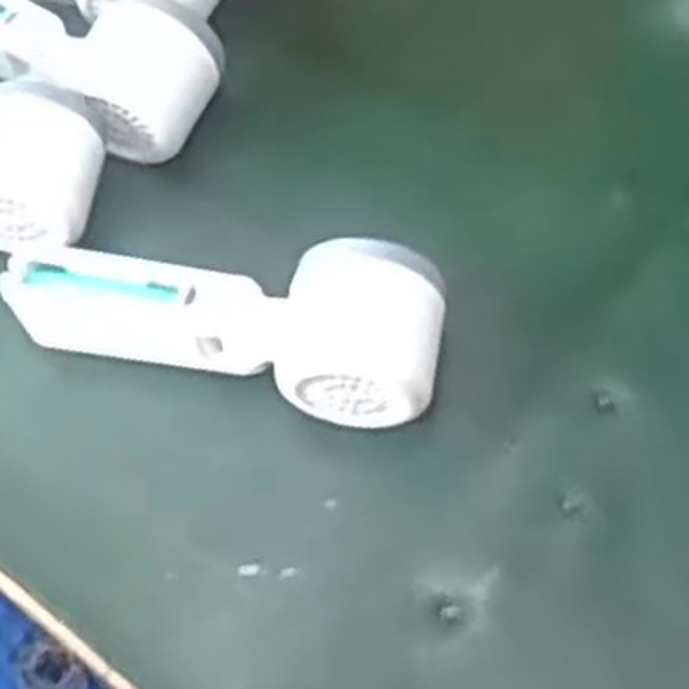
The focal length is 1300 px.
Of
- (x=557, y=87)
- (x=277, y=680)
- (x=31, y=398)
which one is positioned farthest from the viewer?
(x=557, y=87)

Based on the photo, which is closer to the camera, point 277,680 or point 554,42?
point 277,680

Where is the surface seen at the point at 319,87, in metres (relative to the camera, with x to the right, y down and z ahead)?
(-0.012, -0.119, 0.597)

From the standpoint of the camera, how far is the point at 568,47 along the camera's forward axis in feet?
1.920

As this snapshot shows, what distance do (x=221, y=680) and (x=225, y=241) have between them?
0.186m

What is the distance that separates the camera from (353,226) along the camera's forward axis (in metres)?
0.564

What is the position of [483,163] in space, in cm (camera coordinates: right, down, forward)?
(6.1, -7.9, 56.9)

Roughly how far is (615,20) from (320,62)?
13.8cm

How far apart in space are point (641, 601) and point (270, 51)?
30.1cm

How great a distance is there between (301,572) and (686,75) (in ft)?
0.906

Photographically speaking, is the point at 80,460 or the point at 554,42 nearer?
the point at 80,460

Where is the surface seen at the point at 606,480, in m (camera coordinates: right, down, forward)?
(0.097, 0.049, 0.492)

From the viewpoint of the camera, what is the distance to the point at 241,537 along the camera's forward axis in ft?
1.614

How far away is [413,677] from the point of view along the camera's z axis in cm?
46.3

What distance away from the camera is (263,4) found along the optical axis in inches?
24.43

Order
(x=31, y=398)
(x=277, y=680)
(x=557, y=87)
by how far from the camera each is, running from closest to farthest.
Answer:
(x=277, y=680)
(x=31, y=398)
(x=557, y=87)

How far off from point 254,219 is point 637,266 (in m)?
0.165

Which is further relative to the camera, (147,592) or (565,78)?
(565,78)

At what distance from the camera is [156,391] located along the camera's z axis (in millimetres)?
520

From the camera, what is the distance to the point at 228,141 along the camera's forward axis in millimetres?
587

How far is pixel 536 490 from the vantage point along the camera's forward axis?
1.623 feet

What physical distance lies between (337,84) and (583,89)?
0.113m

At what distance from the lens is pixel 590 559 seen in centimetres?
47.8
